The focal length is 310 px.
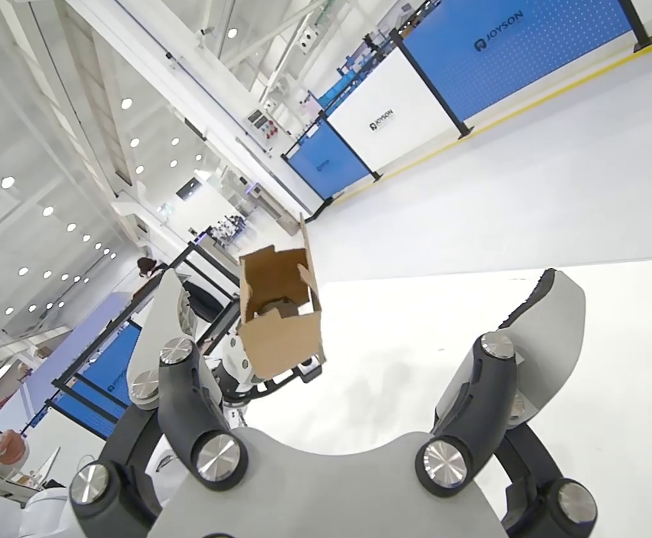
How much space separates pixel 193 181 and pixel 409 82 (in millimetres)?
4147

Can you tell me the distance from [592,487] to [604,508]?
0.052 ft

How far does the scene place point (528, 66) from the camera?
82.96 inches

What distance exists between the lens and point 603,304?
0.304m

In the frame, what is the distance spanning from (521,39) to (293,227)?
3602 millimetres

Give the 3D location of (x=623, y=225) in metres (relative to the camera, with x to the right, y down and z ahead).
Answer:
(1.101, -0.156, 1.016)

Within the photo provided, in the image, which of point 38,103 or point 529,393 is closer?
point 529,393

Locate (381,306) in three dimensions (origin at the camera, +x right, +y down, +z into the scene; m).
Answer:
(0.112, 0.081, 0.653)

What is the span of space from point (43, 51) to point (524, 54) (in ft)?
15.549

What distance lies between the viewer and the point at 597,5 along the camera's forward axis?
158.9cm

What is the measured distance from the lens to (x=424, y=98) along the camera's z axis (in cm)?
286.1

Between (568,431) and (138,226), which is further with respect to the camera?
(138,226)

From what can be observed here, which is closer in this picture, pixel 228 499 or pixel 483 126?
pixel 228 499

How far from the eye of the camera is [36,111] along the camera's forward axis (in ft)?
12.183

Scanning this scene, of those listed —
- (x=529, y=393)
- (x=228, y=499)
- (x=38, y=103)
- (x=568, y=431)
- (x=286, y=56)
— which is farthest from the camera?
(x=286, y=56)

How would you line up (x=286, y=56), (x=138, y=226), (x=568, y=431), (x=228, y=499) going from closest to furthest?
(x=228, y=499) → (x=568, y=431) → (x=286, y=56) → (x=138, y=226)

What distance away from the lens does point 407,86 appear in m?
2.866

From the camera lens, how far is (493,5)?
1.956 metres

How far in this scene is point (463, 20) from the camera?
215.2cm

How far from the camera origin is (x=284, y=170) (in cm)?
439.8

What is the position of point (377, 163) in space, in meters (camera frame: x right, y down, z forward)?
(0.614, -1.333, 3.818)

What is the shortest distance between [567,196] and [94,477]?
5.757 ft

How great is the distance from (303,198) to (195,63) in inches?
84.19
